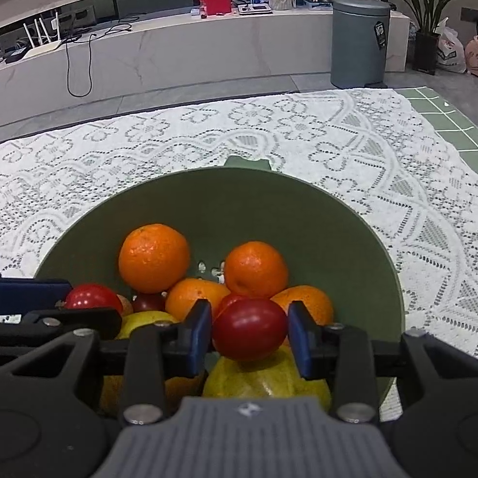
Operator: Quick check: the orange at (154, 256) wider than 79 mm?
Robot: No.
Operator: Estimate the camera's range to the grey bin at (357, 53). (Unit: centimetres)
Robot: Roughly 137.6 cm.
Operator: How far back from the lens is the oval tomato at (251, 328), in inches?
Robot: Roughly 5.3 in.
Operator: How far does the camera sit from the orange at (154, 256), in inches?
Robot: Roughly 8.6 in.
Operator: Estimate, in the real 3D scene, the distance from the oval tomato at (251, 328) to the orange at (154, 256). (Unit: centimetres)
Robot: Roughly 10.4 cm.
